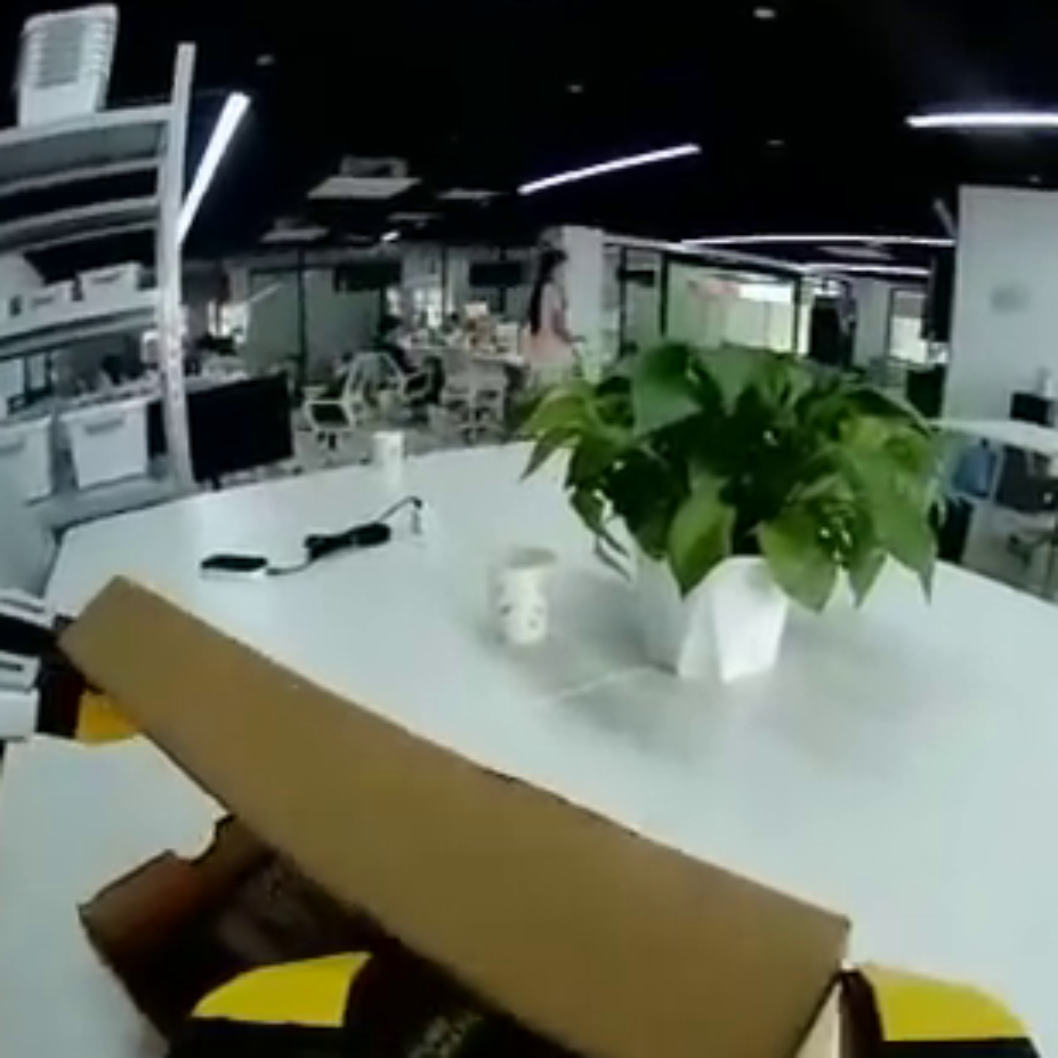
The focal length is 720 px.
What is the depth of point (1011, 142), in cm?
357.5
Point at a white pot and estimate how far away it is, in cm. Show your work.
Location: (720, 635)
Edge pixels: (641, 618), (785, 618)
Size in pixels = 785 - 641 = 144 px
Physical size: about 13.3 cm
Distance = focal length * physical size / size in pixels = 720 * 13.3 / 144 = 66.5 cm
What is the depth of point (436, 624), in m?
0.759
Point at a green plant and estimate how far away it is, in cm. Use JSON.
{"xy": [727, 453], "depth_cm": 54.6}
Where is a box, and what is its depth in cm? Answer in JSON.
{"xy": [645, 987], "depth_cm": 9.6}
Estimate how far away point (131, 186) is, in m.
2.146
